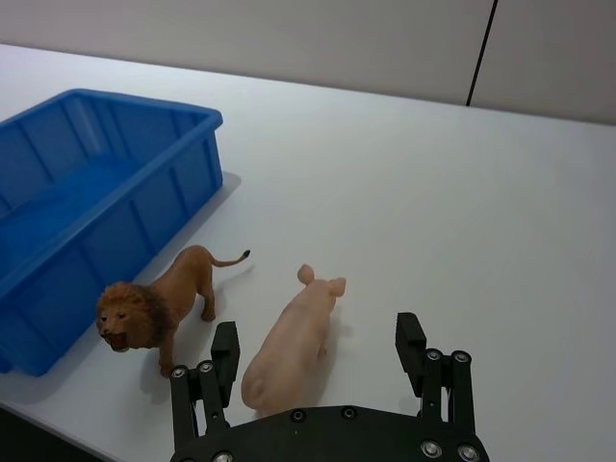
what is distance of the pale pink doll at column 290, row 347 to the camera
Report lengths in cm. ~19.7 cm
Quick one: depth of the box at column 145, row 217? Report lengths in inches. ~11.0 in
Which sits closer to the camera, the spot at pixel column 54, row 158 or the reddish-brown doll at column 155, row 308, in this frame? the reddish-brown doll at column 155, row 308
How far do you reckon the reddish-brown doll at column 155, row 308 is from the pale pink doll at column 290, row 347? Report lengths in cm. ~7.2 cm
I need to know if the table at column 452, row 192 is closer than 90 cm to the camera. yep
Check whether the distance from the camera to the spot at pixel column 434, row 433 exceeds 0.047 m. yep
